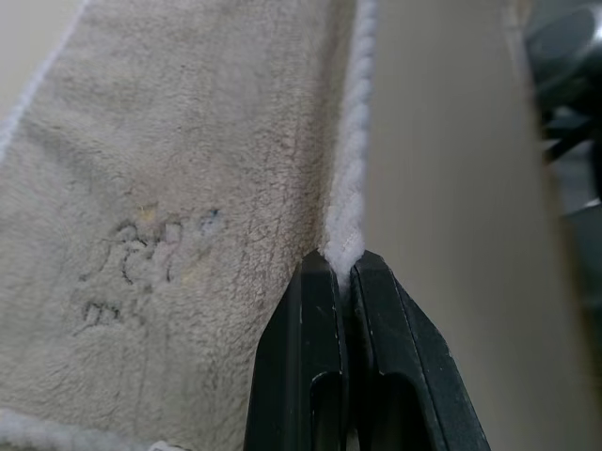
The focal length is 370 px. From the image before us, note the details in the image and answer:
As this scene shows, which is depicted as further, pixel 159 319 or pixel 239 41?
pixel 239 41

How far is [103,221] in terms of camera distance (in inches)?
4.82

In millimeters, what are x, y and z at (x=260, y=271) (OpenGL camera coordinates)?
(-11, -12, -100)

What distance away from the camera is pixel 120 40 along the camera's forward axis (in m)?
0.16

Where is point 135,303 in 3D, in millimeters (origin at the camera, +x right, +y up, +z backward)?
(-47, -22, -105)

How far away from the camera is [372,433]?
63 millimetres

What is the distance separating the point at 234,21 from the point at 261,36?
17 millimetres

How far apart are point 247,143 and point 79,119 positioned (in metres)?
0.07

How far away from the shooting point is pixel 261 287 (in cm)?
9.7

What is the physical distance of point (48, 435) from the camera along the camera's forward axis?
9.1 centimetres

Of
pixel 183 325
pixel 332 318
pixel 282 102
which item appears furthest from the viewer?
pixel 282 102

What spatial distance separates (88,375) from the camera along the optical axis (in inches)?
3.84

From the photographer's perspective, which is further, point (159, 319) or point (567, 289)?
point (567, 289)

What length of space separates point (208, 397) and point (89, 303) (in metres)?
0.05

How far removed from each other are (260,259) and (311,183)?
0.03 metres

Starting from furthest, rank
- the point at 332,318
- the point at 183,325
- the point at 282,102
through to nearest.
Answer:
1. the point at 282,102
2. the point at 183,325
3. the point at 332,318

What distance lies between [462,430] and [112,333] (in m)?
0.09

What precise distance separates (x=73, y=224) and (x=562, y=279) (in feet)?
0.58

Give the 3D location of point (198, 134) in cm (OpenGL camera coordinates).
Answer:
(-3.6, 3.2, -13.0)

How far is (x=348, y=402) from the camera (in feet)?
0.20

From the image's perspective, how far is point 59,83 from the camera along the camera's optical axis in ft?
0.50

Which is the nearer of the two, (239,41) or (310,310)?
(310,310)

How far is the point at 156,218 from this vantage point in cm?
11.7
